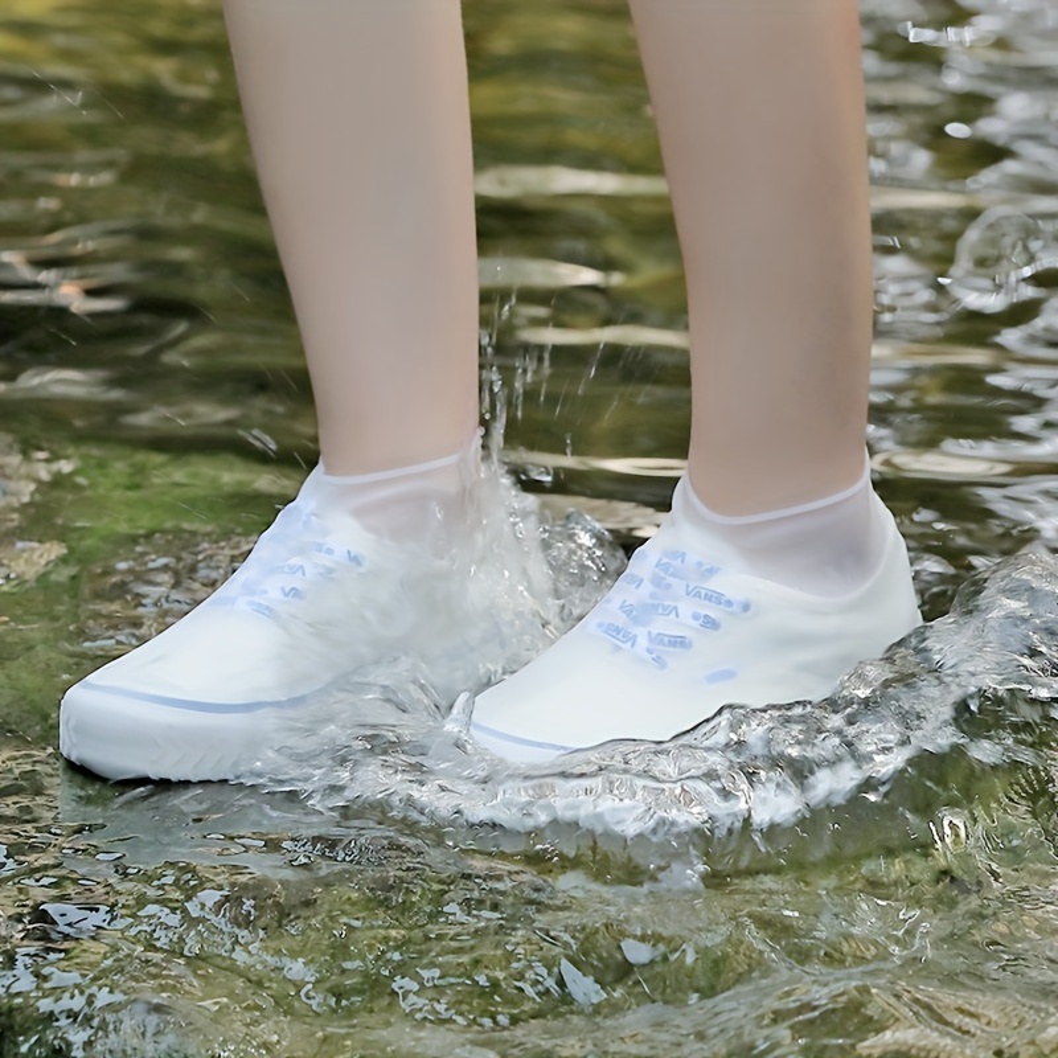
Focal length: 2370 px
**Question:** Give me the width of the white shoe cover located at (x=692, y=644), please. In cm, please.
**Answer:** 10.6cm

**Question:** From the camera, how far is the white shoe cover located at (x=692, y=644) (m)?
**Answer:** 1.110m

